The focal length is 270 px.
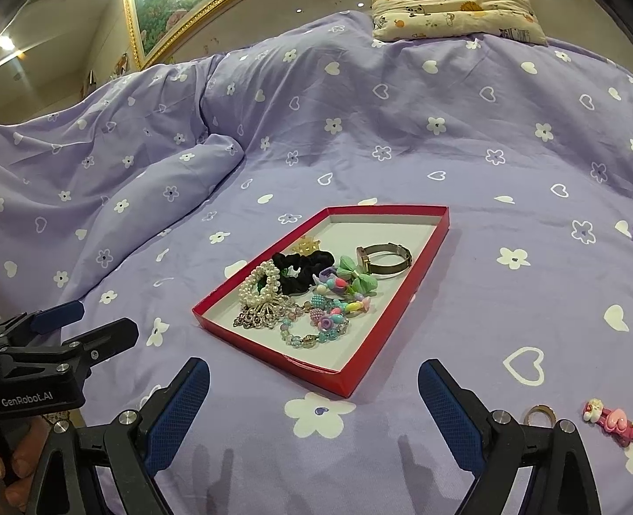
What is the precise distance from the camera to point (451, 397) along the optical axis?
79 millimetres

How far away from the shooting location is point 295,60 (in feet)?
1.899

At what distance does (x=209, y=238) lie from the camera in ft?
1.706

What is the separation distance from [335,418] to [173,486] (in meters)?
0.125

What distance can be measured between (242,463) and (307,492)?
46 mm

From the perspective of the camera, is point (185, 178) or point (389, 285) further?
point (185, 178)

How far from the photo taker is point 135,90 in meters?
0.673

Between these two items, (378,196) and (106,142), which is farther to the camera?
(106,142)

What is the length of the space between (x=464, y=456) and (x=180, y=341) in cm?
29.2

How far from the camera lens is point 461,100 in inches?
18.06

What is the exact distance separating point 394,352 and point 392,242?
185 millimetres

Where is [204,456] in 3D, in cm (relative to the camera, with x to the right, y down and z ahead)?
(-7.4, 12.9, 13.2)

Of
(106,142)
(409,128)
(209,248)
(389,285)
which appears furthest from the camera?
(106,142)

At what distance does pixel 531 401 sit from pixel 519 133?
1.747 ft

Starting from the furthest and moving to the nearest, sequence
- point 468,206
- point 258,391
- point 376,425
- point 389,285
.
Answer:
1. point 468,206
2. point 389,285
3. point 258,391
4. point 376,425

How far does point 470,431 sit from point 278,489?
111 mm

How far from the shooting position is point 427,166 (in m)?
0.491

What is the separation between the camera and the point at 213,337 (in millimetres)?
257

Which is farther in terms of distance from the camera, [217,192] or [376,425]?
[217,192]

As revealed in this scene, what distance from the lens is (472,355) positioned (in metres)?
0.170

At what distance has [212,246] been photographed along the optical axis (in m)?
0.485

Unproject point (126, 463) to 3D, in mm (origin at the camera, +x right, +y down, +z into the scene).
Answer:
(-49, 51, 41)

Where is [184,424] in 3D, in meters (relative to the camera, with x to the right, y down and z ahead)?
(-0.050, 0.061, 0.078)
